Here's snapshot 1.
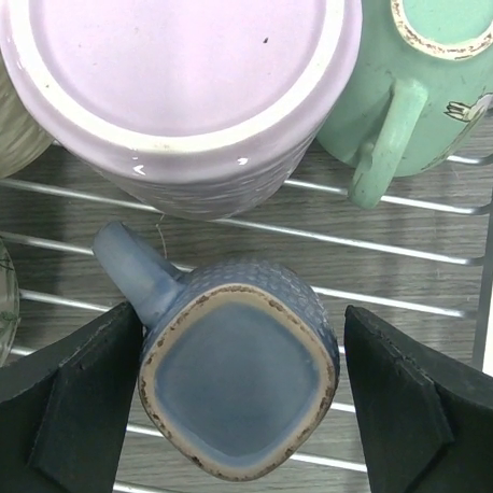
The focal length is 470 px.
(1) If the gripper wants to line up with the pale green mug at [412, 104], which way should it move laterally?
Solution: right
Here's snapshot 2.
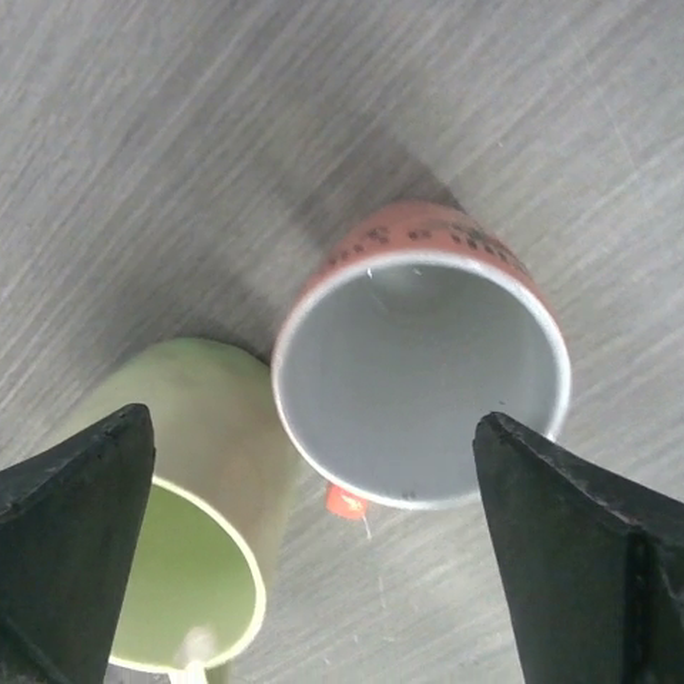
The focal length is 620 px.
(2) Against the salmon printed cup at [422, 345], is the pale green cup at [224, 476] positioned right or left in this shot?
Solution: left
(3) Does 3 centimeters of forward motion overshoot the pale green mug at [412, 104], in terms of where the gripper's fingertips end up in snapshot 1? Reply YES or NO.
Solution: NO.
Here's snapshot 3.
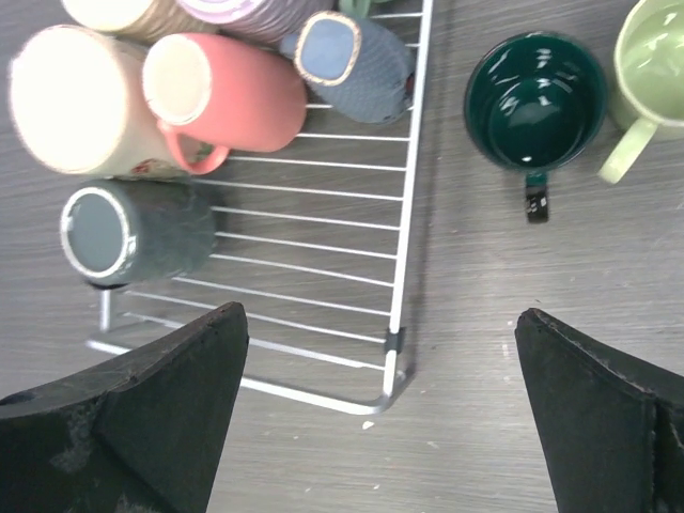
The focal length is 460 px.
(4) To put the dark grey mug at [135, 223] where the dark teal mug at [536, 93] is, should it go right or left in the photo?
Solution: right
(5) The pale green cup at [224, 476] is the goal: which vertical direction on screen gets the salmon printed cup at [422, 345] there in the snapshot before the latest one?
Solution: down
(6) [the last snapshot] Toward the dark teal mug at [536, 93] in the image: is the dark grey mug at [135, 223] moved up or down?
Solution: up
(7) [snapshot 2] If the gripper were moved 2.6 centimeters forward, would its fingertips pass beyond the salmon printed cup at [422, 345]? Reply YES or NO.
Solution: NO.
